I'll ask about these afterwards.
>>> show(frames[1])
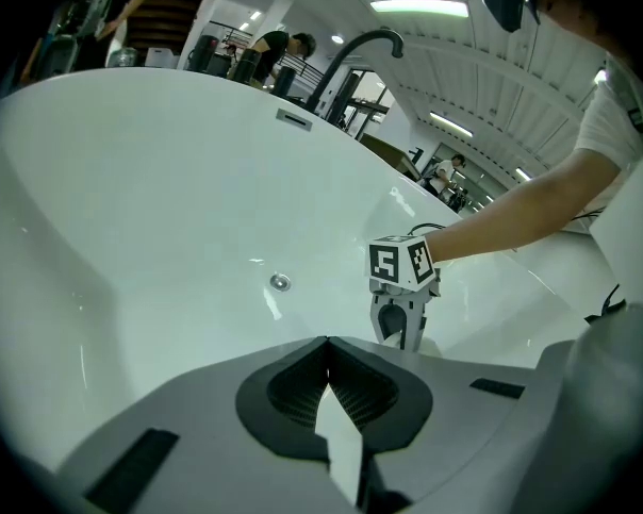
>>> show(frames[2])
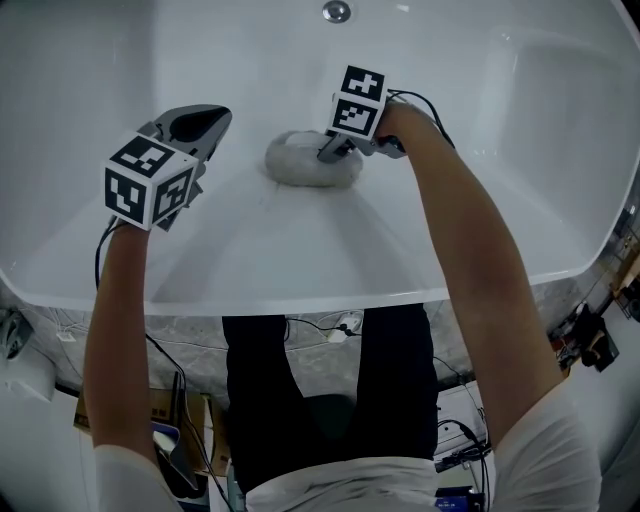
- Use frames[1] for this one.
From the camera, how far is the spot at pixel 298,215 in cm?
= 54.7
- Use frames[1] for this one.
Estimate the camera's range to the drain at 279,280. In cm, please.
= 49.6
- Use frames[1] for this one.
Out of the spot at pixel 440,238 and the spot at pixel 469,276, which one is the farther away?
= spot at pixel 469,276
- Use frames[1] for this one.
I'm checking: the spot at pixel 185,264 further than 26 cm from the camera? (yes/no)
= Yes.
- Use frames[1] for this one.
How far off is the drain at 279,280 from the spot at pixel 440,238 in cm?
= 43.6
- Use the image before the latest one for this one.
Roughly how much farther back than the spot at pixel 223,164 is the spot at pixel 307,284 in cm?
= 23.0
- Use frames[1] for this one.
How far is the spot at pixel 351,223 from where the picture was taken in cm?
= 80.1
